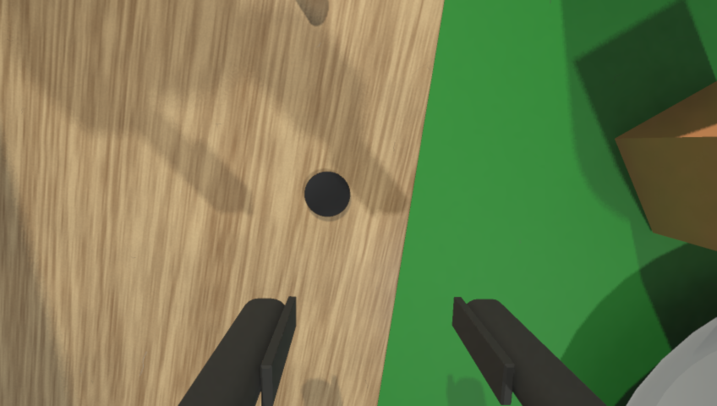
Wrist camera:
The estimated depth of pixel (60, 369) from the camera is 14.9 cm.
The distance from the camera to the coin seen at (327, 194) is 13.8 cm.
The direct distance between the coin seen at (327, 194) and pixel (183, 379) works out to 11.2 cm.
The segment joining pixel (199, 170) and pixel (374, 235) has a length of 8.0 cm.
